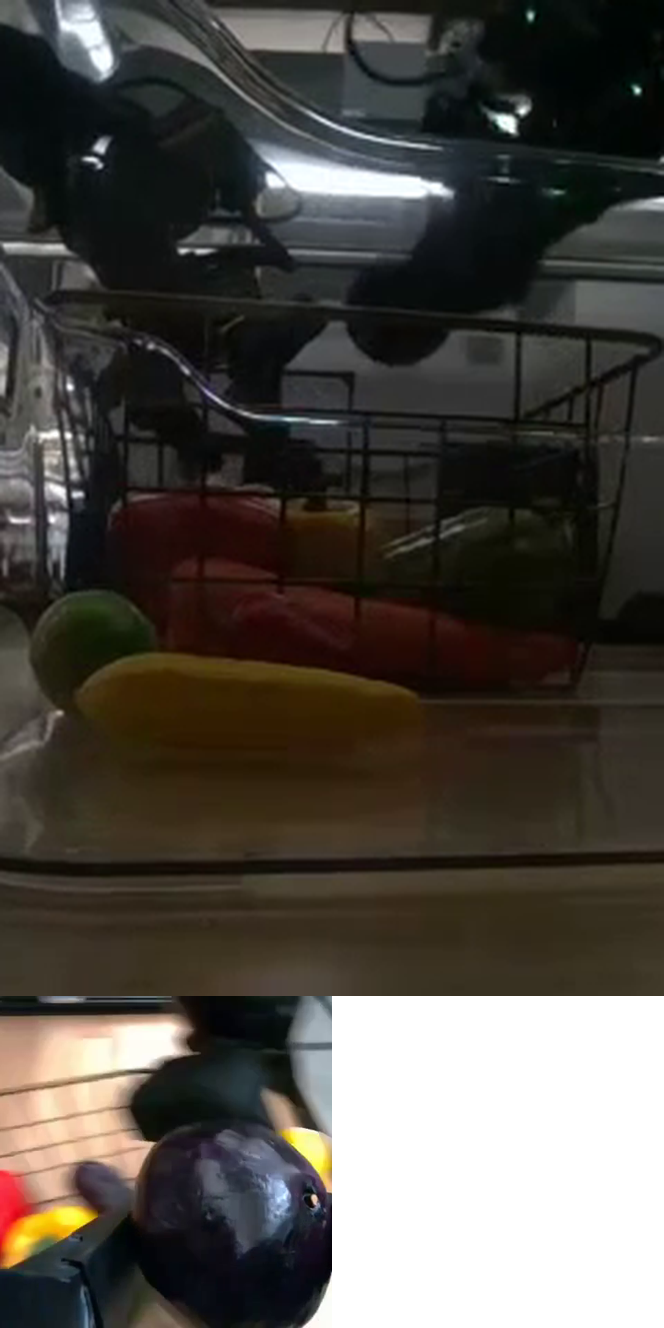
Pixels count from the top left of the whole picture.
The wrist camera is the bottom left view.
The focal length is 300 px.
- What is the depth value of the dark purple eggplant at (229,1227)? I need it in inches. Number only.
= 2.7
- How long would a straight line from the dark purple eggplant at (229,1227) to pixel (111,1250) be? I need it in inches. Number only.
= 1.2
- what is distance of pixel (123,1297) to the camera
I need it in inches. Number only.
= 3.3
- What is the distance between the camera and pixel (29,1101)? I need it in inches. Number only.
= 15.9
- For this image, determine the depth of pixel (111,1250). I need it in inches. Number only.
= 2.9
